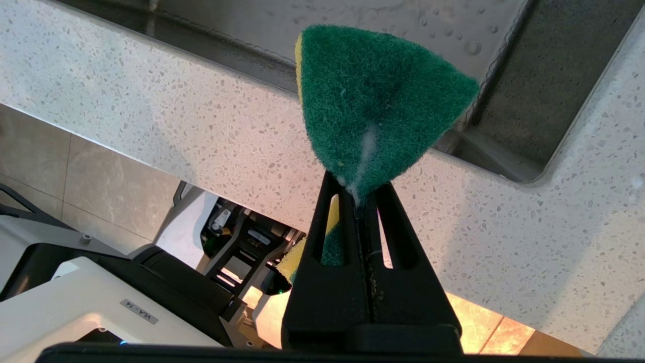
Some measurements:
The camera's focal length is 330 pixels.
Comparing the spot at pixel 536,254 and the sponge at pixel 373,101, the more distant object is the spot at pixel 536,254.
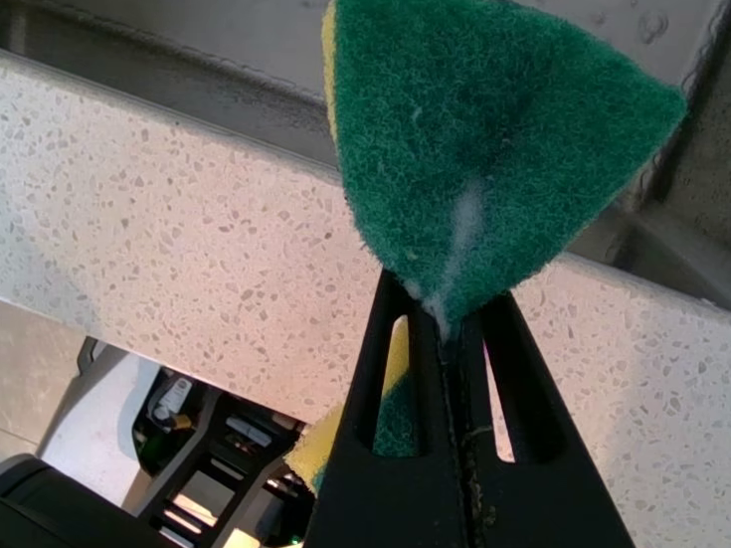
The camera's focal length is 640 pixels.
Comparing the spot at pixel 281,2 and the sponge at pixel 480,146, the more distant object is the spot at pixel 281,2.
